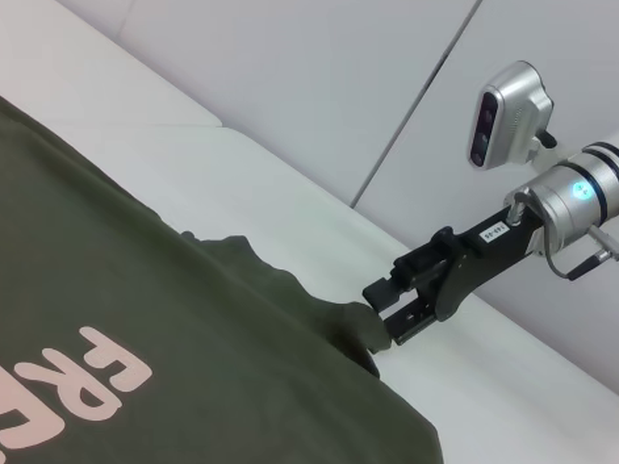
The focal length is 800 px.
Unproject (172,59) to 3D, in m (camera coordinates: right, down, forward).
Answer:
(-0.169, -0.213, 0.994)

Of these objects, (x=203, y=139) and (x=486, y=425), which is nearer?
(x=486, y=425)

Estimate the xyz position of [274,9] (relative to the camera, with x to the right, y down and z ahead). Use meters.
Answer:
(-0.041, -0.257, 0.934)

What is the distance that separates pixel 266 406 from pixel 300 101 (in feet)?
1.806

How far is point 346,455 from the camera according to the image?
444mm

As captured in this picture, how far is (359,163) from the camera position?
0.919m

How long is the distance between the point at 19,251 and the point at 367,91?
53.3 centimetres

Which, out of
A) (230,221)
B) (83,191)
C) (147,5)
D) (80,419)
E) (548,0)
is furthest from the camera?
(147,5)

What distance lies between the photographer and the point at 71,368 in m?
0.389

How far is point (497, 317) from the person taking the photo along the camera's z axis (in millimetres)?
849

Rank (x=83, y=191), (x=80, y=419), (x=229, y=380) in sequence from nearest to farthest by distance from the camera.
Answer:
(x=80, y=419), (x=229, y=380), (x=83, y=191)

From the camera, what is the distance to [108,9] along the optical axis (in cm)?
101.9

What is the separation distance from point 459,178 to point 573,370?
232mm

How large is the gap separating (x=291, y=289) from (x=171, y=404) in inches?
8.04

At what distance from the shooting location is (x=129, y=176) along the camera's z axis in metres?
0.651

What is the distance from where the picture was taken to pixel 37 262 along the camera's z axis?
0.456 m

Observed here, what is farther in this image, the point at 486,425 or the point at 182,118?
the point at 182,118

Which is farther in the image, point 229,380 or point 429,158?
point 429,158

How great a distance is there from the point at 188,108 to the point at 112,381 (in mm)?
578

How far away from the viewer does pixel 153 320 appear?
466 millimetres

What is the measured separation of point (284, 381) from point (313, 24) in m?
0.547

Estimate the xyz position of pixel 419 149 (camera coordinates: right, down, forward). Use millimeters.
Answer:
(122, -91, 890)

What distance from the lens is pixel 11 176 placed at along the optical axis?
52.8 centimetres
